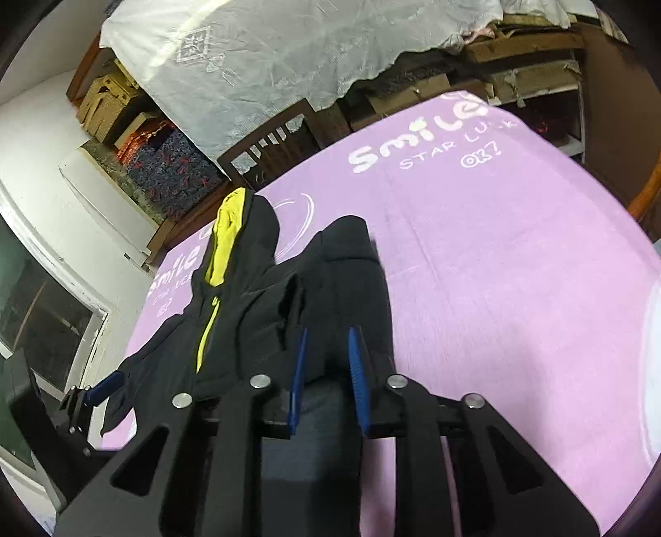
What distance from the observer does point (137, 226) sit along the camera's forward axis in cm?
115.0

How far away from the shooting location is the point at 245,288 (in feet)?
0.962

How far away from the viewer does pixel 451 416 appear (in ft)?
0.209

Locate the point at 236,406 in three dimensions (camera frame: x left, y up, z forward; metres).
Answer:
(0.028, -0.040, 0.065)

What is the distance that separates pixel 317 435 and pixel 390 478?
56 millimetres

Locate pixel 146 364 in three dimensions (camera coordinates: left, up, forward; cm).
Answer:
(31.2, -16.1, 33.2)

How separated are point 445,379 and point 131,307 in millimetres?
1453

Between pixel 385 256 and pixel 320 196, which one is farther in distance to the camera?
pixel 320 196

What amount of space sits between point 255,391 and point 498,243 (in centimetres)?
19.8

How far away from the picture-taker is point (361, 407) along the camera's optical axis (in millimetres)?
74

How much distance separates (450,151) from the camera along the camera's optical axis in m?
0.269

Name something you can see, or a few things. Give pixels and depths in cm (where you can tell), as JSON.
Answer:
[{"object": "jacket", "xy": [248, 289]}, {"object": "wooden chair", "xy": [273, 145], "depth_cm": 76.5}, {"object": "pink blanket", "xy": [495, 268], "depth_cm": 16.1}, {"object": "white cloth", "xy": [269, 61], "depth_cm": 65.5}]

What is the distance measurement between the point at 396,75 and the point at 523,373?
102.9 centimetres

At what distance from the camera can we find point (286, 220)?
0.371 m

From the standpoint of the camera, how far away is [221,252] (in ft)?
1.209

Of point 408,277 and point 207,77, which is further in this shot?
point 207,77

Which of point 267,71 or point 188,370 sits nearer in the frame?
point 188,370

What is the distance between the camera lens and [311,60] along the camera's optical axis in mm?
667
